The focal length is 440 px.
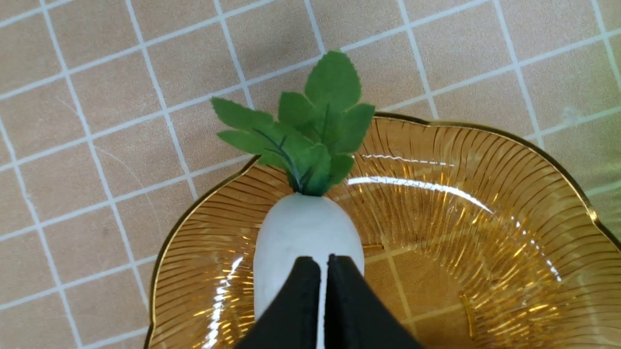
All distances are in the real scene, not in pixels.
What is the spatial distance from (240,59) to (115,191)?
0.364 ft

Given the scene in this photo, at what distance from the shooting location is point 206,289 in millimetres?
251

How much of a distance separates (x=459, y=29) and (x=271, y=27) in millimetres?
107

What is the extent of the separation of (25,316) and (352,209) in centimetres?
21.8

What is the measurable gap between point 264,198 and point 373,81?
0.092 meters

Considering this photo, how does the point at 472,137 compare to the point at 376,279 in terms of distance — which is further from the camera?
the point at 376,279

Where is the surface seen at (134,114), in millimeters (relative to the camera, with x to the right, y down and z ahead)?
(-106, -36, 267)

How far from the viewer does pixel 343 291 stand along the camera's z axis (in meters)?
0.094

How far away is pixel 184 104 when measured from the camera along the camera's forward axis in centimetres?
26.4

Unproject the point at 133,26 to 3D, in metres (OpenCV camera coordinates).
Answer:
(-0.105, -0.088, 0.264)

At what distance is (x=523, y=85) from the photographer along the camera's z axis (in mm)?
248

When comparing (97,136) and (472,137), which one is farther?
(97,136)

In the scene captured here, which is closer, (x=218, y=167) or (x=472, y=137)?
(x=472, y=137)

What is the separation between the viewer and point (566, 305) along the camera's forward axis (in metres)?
0.239

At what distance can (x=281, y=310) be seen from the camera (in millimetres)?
86

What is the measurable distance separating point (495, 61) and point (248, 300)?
0.199 m

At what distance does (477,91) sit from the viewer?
0.250m

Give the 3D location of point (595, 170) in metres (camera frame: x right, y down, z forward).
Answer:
(0.160, -0.002, 0.246)

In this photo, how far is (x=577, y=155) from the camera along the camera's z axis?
0.247 metres

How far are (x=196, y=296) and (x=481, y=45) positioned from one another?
0.215 meters

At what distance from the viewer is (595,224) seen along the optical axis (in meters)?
0.221
